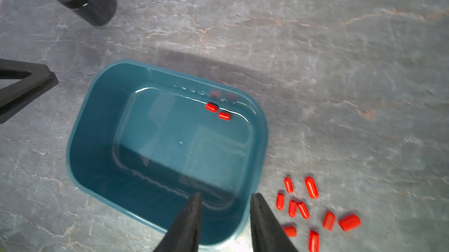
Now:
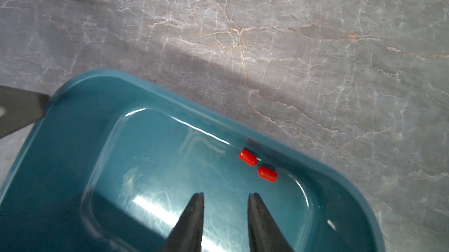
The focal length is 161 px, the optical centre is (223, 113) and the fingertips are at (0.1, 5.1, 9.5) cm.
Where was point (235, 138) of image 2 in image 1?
[202, 95]
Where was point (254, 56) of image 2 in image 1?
[214, 45]
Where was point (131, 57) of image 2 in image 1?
[137, 59]
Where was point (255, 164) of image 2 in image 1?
[216, 111]
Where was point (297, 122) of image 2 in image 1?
[245, 82]
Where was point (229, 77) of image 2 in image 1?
[199, 61]
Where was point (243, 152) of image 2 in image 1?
[208, 104]
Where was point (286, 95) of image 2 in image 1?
[236, 66]
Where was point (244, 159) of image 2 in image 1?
[209, 109]
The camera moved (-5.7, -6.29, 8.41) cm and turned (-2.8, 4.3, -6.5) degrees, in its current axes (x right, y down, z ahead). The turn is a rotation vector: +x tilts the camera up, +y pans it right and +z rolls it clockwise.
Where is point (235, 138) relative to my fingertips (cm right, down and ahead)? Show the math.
Match in image 1: (202, 95)
Lens distortion: small, but non-square pixels can throw off triangulation
Estimated depth ≈ 16.0 cm
Right of the camera ≈ 1.1 cm
Down from the camera ≈ 2.3 cm
From the fingertips = (right, down, depth) - fingertips = (1.1, 2.3, 16.0) - (0.1, 5.1, 9.5) = (1.0, -2.8, 6.5) cm
If I closed now, would that point be between the fingertips? no
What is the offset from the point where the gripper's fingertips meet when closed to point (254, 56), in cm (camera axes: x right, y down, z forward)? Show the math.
Match in image 1: (214, 45)
Lens distortion: small
Without the rotation = (214, 45) rotated by (2.8, -4.3, 6.5) degrees = (210, 34)
Parallax in x = 210 - 254 = -44 px
Pixels from centre = 210 - 223 = -13 px
Depth = (focal length * move right - pixels from centre * move ahead) / parallax = (161 * (-5.7) - (-13) * 8.41) / (-44) = (-917.7 - (-109.33)) / (-44) = -808.37 / (-44) = 18.4 cm
Right of the camera ≈ 3.5 cm
Down from the camera ≈ -6.0 cm
From the fingertips = (right, down, depth) - fingertips = (3.5, -6.0, 18.4) - (0.1, 5.1, 9.5) = (3.4, -11.1, 8.9) cm
If I closed now, would that point be between the fingertips? no
